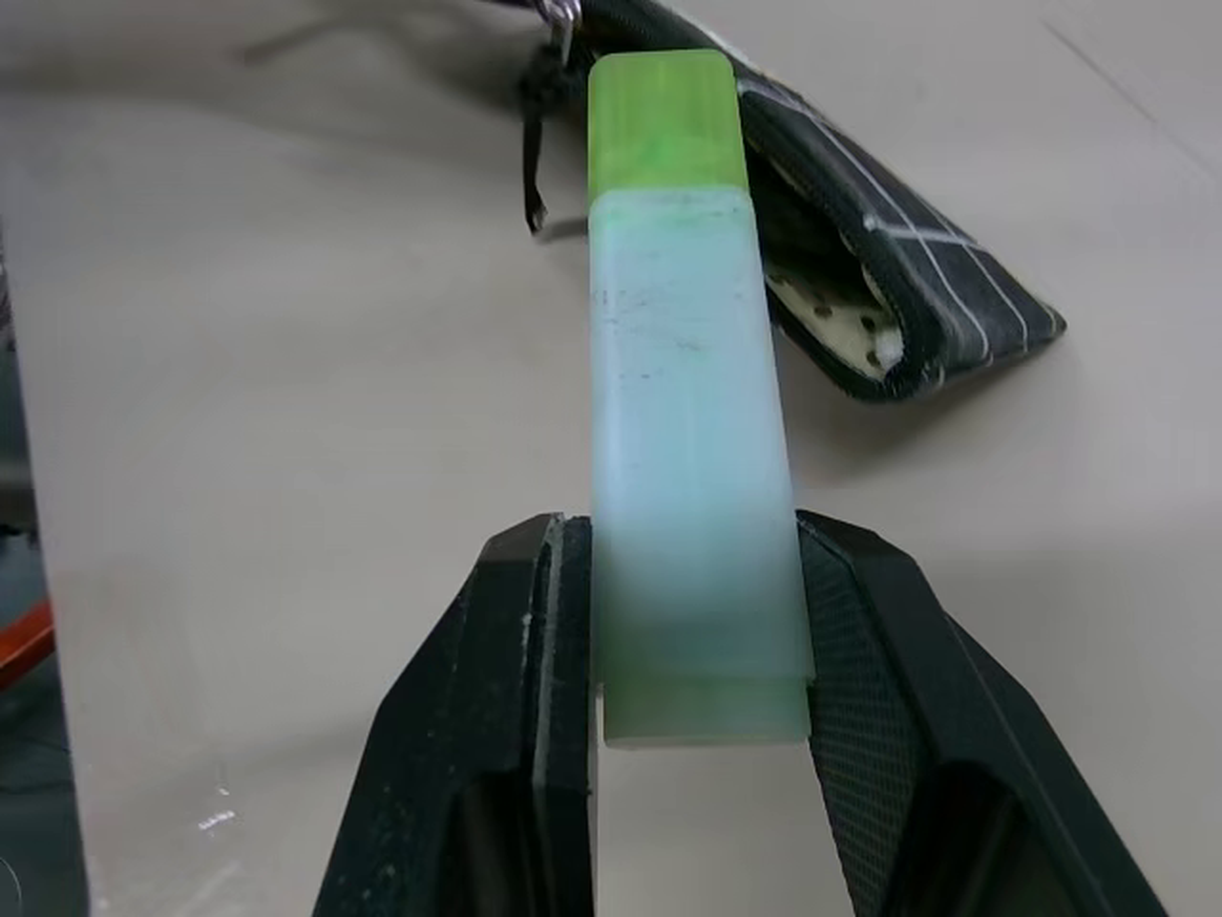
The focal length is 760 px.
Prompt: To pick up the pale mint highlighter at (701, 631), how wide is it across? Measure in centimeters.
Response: 2.3 cm.

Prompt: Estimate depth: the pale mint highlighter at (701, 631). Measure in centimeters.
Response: 8.1 cm.

